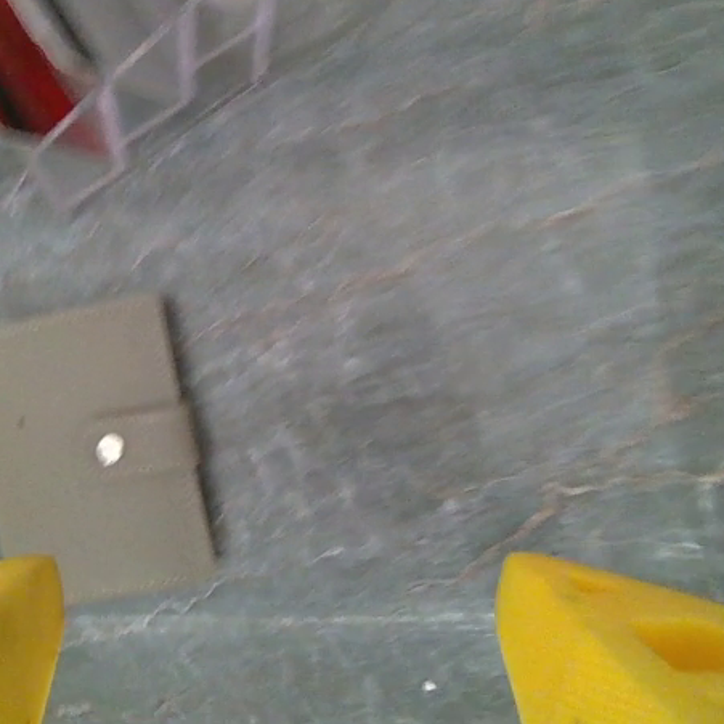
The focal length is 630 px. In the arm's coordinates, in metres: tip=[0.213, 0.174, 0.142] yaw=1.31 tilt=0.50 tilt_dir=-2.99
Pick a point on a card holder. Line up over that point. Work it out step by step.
Card holder: at (89, 455)
Spot straight below the gripper: (356, 447)
Error right in the picture: about -0.095 m
Error up in the picture: about -0.005 m
Picture right, in the arm's axes = (cos(yaw), sin(yaw)) = (cos(1.31), sin(1.31)) = (0.258, 0.966)
Picture up, in the arm's axes = (-sin(yaw), cos(yaw)) = (-0.966, 0.258)
Move = error right * picture right + error up * picture up = -0.095 * (0.258, 0.966) + (-0.005) * (-0.966, 0.258) = (-0.020, -0.093) m
Target = tip + move = (0.213, 0.174) + (-0.020, -0.093) = (0.193, 0.081) m
Length of the move = sqrt((-0.020)^2 + (-0.093)^2) = 0.095 m
Lined up before the move (within 0.02 m)? 0.095 >= 0.02, so no
